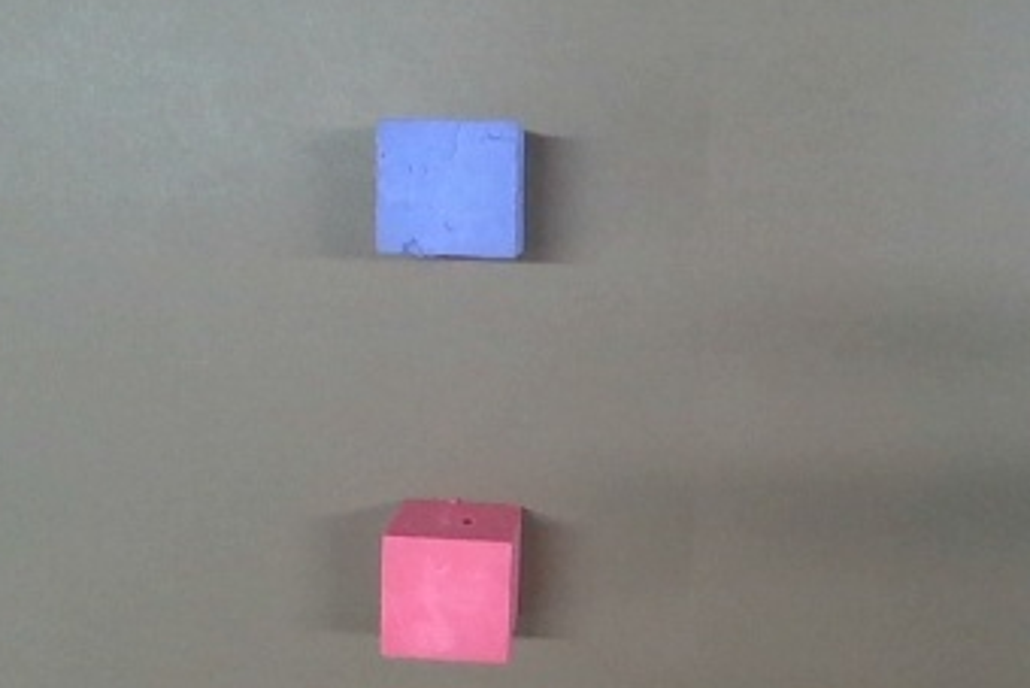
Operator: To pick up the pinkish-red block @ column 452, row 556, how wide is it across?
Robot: 61 millimetres
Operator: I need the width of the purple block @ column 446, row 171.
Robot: 63 millimetres
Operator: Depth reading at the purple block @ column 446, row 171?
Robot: 513 millimetres
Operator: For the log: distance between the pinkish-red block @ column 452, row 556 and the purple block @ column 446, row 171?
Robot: 174 millimetres
